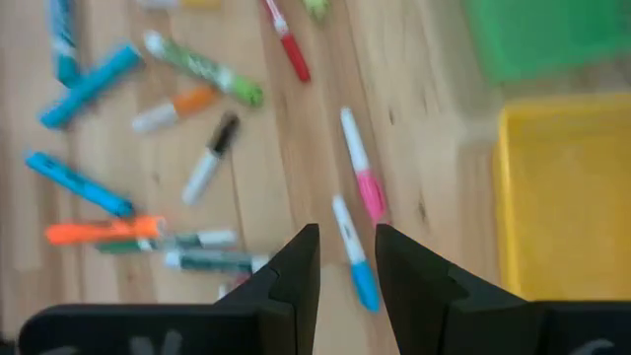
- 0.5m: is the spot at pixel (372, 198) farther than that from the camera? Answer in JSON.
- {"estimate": false}
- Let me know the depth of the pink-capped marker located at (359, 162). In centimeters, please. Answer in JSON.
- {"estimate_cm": 24.5}
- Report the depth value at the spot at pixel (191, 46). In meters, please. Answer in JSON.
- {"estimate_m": 0.294}
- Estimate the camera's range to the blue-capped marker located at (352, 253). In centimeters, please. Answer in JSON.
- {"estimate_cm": 23.9}
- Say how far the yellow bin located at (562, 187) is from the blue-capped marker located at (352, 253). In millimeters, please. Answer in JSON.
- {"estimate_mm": 153}
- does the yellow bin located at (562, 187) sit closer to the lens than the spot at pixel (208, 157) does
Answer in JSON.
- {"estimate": true}
